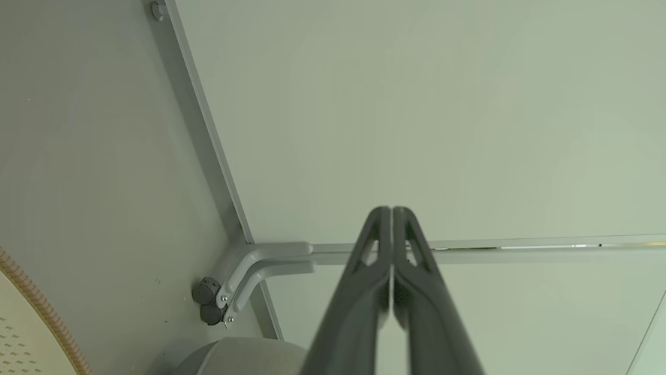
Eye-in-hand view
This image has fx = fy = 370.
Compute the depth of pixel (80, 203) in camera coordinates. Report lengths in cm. Approximately 61.8 centimeters
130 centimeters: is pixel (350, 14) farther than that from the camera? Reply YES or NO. NO
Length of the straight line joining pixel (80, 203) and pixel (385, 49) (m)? Approximately 0.585 meters
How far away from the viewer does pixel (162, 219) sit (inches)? Approximately 31.5 inches
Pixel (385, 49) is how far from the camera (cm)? Approximately 71.2 centimeters
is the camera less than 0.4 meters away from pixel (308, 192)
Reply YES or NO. NO
